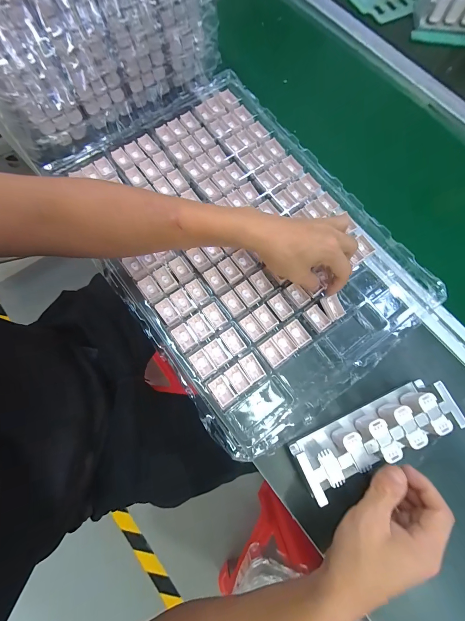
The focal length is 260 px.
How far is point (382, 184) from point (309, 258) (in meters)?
0.797

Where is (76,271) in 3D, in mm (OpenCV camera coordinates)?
(-669, -162, 1129)

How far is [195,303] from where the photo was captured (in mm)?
358

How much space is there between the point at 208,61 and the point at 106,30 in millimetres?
184

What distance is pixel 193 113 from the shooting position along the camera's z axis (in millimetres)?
446

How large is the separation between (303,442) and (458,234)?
3.240 ft

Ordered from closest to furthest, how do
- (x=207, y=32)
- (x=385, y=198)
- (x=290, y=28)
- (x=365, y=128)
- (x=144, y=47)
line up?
(x=144, y=47)
(x=207, y=32)
(x=290, y=28)
(x=365, y=128)
(x=385, y=198)

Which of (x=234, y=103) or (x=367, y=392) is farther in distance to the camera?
(x=234, y=103)

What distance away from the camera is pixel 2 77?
1.070ft

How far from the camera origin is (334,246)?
289 millimetres

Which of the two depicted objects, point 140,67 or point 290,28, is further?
point 290,28

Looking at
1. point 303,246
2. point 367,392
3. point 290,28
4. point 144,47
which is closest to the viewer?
point 303,246

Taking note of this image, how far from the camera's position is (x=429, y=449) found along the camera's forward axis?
32.0cm

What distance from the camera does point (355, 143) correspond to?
780 millimetres

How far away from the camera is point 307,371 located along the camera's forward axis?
34.3cm

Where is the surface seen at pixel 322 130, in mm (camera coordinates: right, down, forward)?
(256, -508, 751)

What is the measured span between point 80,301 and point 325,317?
1.356 ft

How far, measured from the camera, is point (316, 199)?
15.81 inches

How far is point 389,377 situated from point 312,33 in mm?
715

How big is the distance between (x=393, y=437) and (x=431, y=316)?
0.188m

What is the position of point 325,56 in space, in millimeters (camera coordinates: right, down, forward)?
(211, -571, 604)

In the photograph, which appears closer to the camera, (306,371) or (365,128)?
(306,371)

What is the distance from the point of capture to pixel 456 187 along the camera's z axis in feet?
2.710
